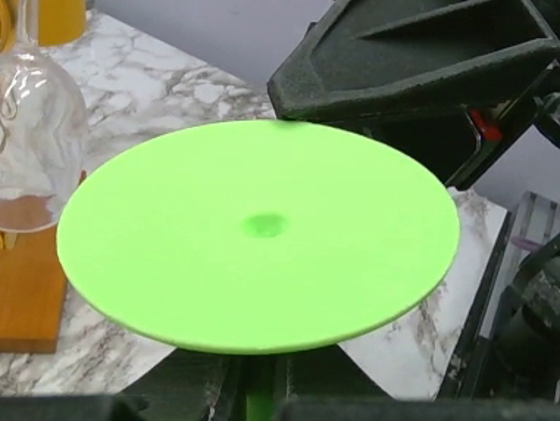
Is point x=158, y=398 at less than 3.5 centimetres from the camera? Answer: Nope
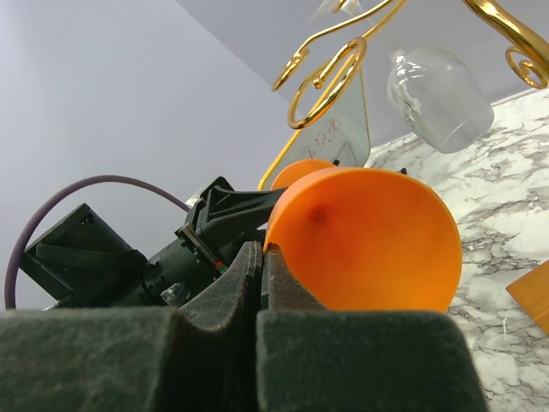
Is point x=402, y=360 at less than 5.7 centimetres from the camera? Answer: Yep
